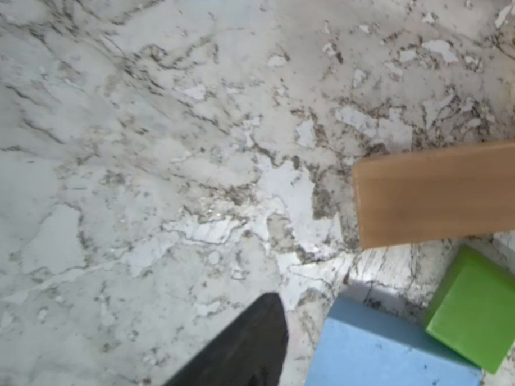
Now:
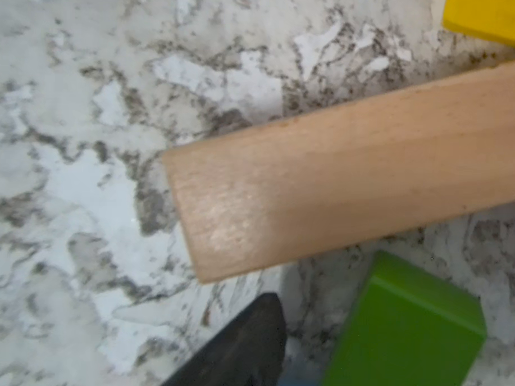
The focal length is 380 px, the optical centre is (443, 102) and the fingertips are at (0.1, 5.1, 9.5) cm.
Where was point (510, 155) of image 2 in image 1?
out of view
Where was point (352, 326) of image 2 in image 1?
[444, 292]
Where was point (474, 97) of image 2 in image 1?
out of view
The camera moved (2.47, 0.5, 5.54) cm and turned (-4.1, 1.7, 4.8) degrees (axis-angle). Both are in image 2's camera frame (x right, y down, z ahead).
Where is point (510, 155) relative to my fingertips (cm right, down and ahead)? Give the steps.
Same point in image 1: out of view, so can't triangulate
Estimated depth ~ 8.6 cm
Right of the camera = (x - centre x) * depth / focal length = (510 - 443) * 8.6 / 380 = 1.5 cm
Down from the camera = (y - centre y) * depth / focal length = (155 - 102) * 8.6 / 380 = 1.2 cm
Offset = (right, down, depth) - fingertips = (1.5, 1.2, 8.6) - (0.1, 5.1, 9.5) = (1.4, -3.9, -0.9) cm
Would the fingertips close on that exact spot? no
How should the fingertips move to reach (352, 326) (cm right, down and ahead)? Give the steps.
Same point in image 1: (444, 292)
Lens distortion: small
Corrected for the turn = (444, 292) rotated by (4.1, -1.7, -4.8) degrees = (447, 259)
Parallax in x = 447 - 352 = 95 px
Pixels from centre = 447 - 443 = 4 px
Depth = (focal length * move right - pixels from centre * move ahead) / parallax = (380 * 2.47 - 4 * 5.54) / 95 = (938.6 - 22.16) / 95 = 916.44 / 95 = 9.6 cm
Right of the camera ~ -2.3 cm
Down from the camera ~ 5.3 cm
Offset = (right, down, depth) - fingertips = (-2.3, 5.3, 9.6) - (0.1, 5.1, 9.5) = (-2.4, 0.2, 0.1) cm
Would the fingertips close on that exact spot? maybe
